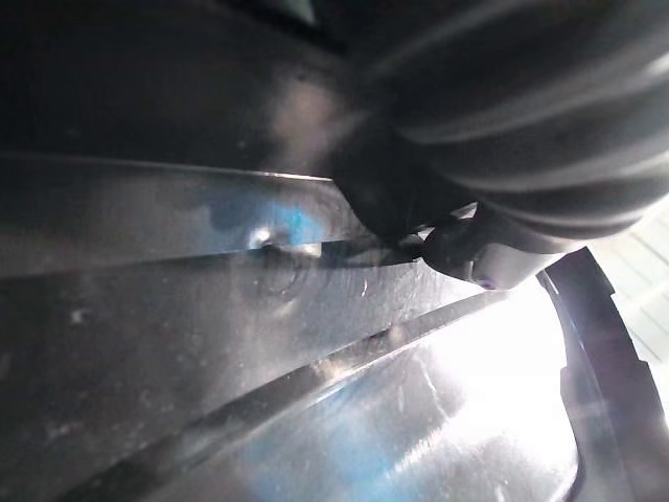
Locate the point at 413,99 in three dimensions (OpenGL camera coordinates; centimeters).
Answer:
(1.1, 2.6, -5.0)

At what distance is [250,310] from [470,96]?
0.058 meters

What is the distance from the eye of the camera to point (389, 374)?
0.095m

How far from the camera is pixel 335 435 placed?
0.079 metres

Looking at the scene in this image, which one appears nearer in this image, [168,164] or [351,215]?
[168,164]

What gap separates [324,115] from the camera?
0.060 metres

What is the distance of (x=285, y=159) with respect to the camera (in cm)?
7.1

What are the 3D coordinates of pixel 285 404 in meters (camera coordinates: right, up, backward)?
(-0.014, -0.032, -0.072)

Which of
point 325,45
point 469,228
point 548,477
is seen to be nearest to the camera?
point 325,45

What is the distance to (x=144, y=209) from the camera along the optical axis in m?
0.057

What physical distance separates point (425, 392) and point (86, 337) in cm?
9.0

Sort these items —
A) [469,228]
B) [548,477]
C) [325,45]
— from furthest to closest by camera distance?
[548,477] → [469,228] → [325,45]

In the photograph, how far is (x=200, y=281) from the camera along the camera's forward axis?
0.063 m

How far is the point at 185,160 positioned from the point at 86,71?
21 mm

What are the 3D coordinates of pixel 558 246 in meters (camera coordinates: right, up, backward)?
(0.041, 0.004, -0.061)

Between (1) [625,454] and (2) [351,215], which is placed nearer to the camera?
(2) [351,215]

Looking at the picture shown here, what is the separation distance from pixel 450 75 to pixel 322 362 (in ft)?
0.223

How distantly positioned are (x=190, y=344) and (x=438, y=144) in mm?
58

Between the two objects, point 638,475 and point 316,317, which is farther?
point 638,475

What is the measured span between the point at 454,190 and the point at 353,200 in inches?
1.04

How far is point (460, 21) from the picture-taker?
0.131ft

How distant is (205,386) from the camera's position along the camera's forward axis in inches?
2.39

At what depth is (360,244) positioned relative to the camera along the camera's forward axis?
9.2 centimetres
